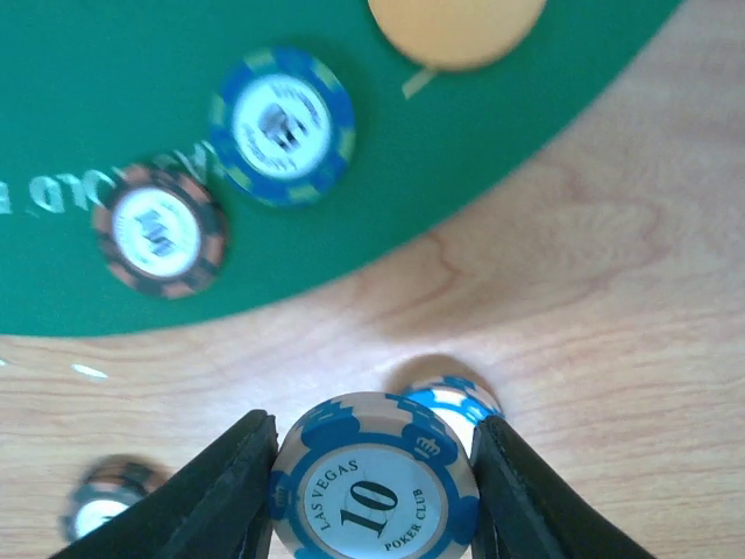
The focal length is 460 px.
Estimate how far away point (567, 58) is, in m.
0.12
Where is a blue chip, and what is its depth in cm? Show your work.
Location: (283, 111)
Endpoints: (282, 48), (282, 205)
Span in the image = 205 − 48 = 157 px
Physical span ≈ 4.2 cm
Depth = focal length × physical span ÷ span in the image = 460 × 4.2 ÷ 157 = 12.3 cm
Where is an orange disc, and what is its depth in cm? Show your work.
Location: (440, 34)
Endpoints: (385, 35), (525, 35)
Span in the image = 525 − 385 = 140 px
Physical span ≈ 3.7 cm
Depth = focal length × physical span ÷ span in the image = 460 × 3.7 ÷ 140 = 12.2 cm
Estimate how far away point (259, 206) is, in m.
0.14
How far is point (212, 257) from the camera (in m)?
0.14
